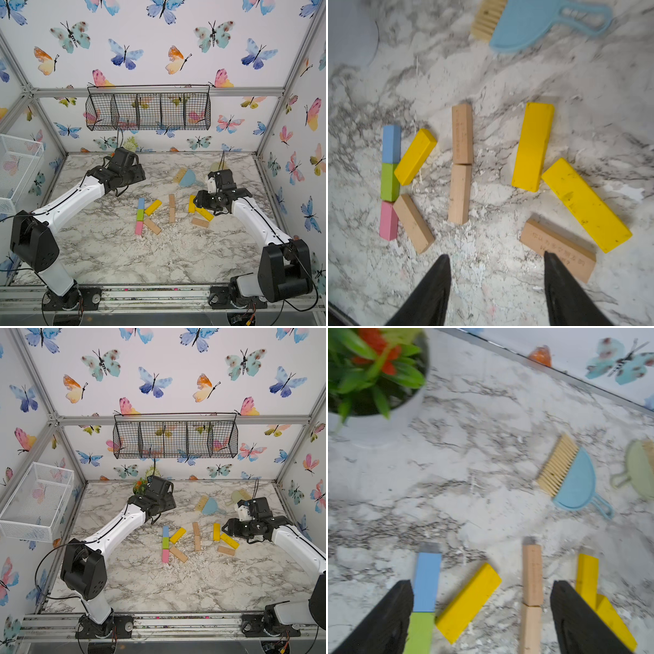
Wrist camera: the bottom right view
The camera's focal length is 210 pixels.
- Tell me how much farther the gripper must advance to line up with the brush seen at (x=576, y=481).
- about 27.1 centimeters
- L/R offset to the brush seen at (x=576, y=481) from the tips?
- right by 17.4 centimeters
